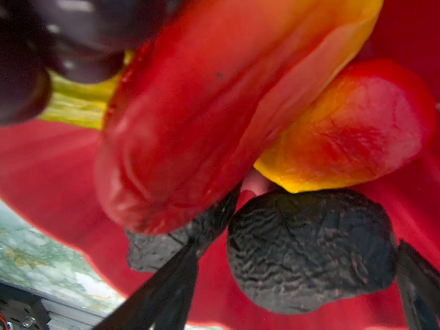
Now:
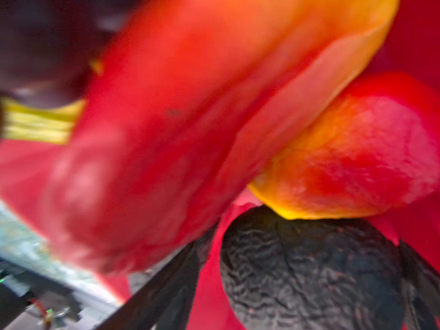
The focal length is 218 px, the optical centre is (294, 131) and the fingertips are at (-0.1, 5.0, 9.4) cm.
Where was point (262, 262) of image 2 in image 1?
[266, 235]
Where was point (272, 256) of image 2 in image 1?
[274, 228]
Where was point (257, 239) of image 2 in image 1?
[260, 217]
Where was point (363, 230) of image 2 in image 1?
[352, 195]
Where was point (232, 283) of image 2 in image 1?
[240, 264]
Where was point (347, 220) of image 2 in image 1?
[343, 189]
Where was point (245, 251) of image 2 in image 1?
[250, 230]
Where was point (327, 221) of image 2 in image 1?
[325, 191]
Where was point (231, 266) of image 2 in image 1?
[238, 248]
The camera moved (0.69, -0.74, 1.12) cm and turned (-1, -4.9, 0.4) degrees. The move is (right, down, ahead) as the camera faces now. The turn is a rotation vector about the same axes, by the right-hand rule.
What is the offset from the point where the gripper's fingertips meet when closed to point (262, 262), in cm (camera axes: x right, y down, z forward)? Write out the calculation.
In image 1: (266, 235)
Lens distortion: small
With the camera's turn undone = (266, 235) rotated by (1, 4.9, -0.4) degrees = (286, 230)
Shift in y = 230 - 262 = -32 px
Pixels from centre = 230 - 131 = 99 px
Depth = (focal length * move down - pixels from centre * move ahead) / shift = (218 * (-0.74) - 99 * 1.12) / (-32) = (-161.32 - 110.88) / (-32) = -272.2 / (-32) = 8.5 cm
Right of the camera ~ -1.3 cm
Down from the camera ~ 4.8 cm
Offset = (right, down, depth) - fingertips = (-1.3, 4.8, 8.5) - (-0.1, 5.0, 9.4) = (-1.2, -0.2, -0.9) cm
Between the fingers? yes
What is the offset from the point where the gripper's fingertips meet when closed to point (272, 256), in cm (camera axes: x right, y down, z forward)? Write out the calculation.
In image 1: (274, 228)
Lens distortion: small
With the camera's turn undone = (274, 228) rotated by (1, 4.9, -0.4) degrees = (293, 223)
Shift in y = 223 - 256 = -33 px
Pixels from centre = 223 - 131 = 92 px
Depth = (focal length * move down - pixels from centre * move ahead) / shift = (218 * (-0.74) - 92 * 1.12) / (-33) = (-161.32 - 103.04) / (-33) = -264.36 / (-33) = 8.0 cm
Right of the camera ~ -0.8 cm
Down from the camera ~ 4.4 cm
Offset = (right, down, depth) - fingertips = (-0.8, 4.4, 8.0) - (-0.1, 5.0, 9.4) = (-0.7, -0.6, -1.4) cm
Between the fingers? maybe
